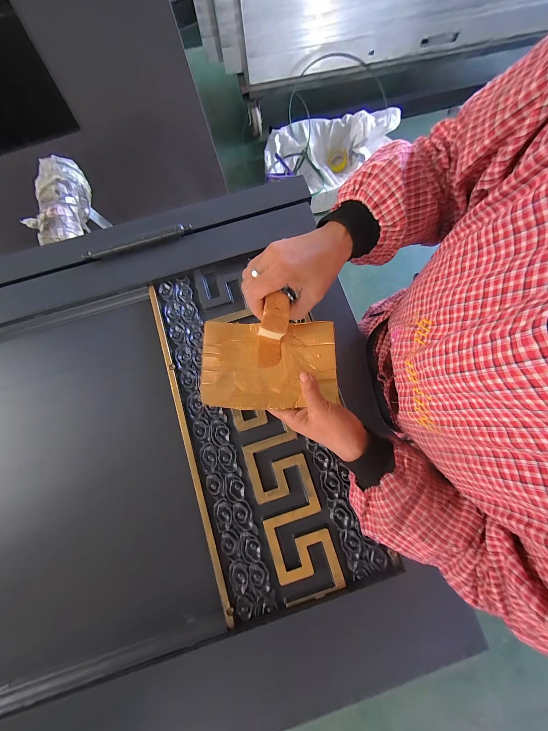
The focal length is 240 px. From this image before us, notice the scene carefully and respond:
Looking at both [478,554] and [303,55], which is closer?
[478,554]

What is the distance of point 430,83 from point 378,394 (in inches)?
86.24

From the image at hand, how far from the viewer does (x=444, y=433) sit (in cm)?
21.2

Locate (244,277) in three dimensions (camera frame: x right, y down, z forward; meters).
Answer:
(-0.034, -0.100, 0.268)

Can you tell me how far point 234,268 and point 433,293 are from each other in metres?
0.345

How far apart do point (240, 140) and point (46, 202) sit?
4.814ft

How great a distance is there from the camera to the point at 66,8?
2.592ft

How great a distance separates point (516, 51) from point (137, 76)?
80.52 inches

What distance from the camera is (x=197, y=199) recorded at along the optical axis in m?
1.696

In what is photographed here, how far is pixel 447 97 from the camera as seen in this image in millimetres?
1471

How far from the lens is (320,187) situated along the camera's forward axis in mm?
1313

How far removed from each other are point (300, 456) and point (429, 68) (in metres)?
2.308

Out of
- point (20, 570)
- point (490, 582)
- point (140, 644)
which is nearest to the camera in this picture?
point (490, 582)

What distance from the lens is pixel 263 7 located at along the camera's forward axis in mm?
1141

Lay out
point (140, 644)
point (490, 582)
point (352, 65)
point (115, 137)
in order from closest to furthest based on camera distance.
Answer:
point (490, 582) < point (140, 644) < point (115, 137) < point (352, 65)

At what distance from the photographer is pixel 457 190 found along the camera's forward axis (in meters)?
0.233

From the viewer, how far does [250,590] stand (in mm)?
350

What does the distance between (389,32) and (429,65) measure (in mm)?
324

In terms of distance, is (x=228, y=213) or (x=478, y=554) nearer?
(x=478, y=554)

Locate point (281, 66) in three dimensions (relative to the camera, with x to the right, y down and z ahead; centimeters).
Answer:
(4.0, -162.9, 128.5)

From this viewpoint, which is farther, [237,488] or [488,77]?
[488,77]

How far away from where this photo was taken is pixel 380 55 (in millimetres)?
1304

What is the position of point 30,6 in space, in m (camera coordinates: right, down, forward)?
(-0.766, -1.127, 0.740)
